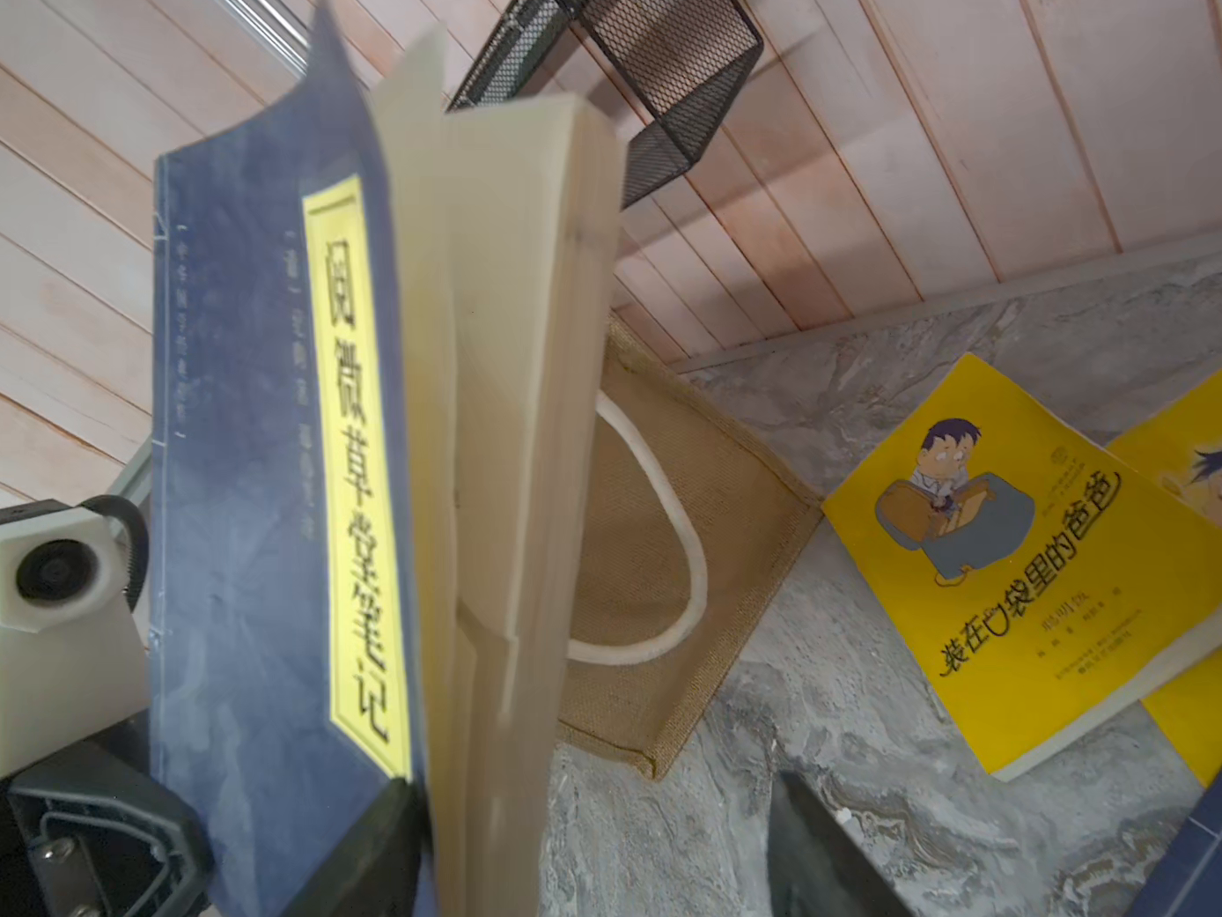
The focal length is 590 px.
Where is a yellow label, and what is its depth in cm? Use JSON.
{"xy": [369, 669], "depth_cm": 10.5}
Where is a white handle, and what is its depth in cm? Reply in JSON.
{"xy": [668, 496], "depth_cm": 37.4}
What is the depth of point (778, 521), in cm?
48.4
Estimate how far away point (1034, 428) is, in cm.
34.9
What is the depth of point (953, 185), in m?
0.46
